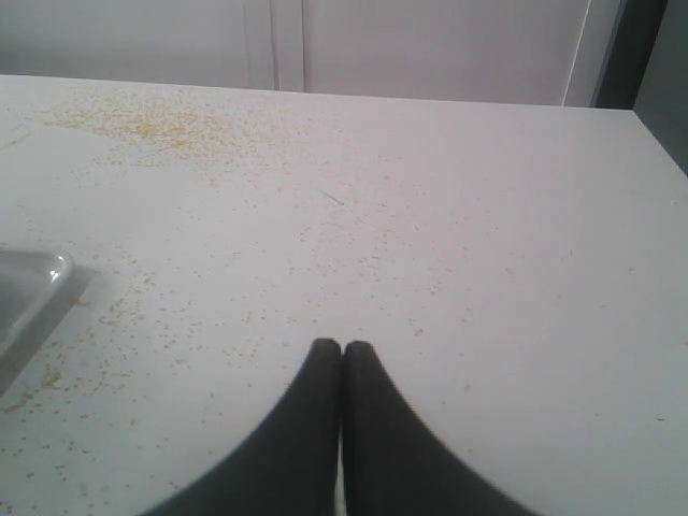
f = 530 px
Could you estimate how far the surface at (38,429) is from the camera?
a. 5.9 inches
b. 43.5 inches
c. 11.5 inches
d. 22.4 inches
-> c. 11.5 inches
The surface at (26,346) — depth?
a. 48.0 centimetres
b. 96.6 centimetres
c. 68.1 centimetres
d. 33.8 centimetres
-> d. 33.8 centimetres
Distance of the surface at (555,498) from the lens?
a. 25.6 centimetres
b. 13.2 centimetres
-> a. 25.6 centimetres
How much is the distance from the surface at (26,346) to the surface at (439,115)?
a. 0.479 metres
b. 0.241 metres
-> a. 0.479 metres
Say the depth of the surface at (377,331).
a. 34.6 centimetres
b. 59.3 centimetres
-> a. 34.6 centimetres
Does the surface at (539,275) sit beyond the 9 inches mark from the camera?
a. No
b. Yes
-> b. Yes
